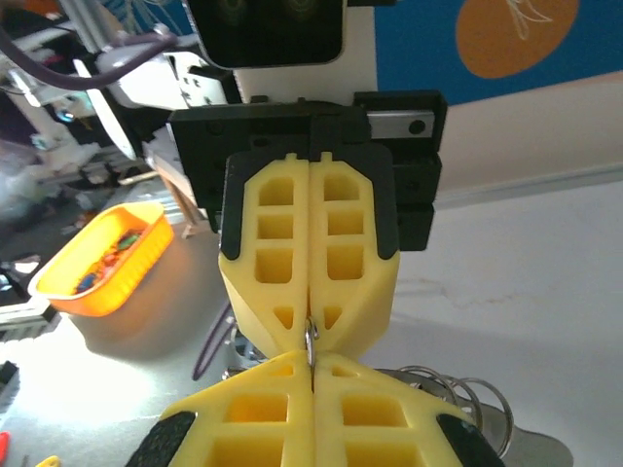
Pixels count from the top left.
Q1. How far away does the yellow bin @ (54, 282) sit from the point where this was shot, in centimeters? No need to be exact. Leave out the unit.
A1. 66

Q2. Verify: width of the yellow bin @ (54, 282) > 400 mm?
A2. no

